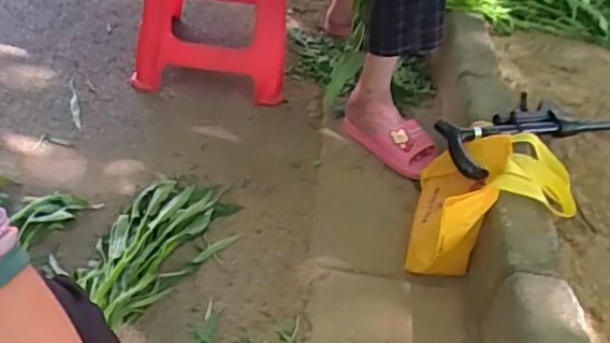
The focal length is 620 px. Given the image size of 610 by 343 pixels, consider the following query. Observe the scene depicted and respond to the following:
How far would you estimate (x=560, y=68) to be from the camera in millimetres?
1312

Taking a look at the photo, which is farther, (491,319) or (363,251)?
(363,251)

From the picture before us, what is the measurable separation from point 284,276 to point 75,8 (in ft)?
2.77

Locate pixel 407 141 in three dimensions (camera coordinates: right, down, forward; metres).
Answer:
(0.188, -0.055, 1.148)

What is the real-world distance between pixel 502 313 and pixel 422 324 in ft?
0.41

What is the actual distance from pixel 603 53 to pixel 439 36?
1.667 feet

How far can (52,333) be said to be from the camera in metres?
0.25

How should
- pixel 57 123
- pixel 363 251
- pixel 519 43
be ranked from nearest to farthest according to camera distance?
pixel 363 251, pixel 57 123, pixel 519 43

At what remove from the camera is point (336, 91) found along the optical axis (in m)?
1.29

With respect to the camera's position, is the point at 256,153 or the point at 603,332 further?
the point at 256,153

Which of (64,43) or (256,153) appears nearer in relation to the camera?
(256,153)

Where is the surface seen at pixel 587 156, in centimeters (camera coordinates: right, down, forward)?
(49.2, -2.6, 109.4)

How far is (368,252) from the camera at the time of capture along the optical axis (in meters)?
0.99

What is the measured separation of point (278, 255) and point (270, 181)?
0.564 feet

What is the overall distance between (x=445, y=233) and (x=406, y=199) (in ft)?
0.78

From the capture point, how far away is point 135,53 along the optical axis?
50.18 inches

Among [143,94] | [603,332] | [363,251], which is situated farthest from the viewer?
[143,94]

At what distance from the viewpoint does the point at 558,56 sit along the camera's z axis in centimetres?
136.9

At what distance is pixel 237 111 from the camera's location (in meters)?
1.22

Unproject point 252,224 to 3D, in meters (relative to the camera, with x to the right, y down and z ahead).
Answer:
(-0.086, 0.087, 1.018)

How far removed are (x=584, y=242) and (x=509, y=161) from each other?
0.526 ft

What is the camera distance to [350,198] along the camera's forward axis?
1097 mm

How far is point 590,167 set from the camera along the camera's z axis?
3.513 ft
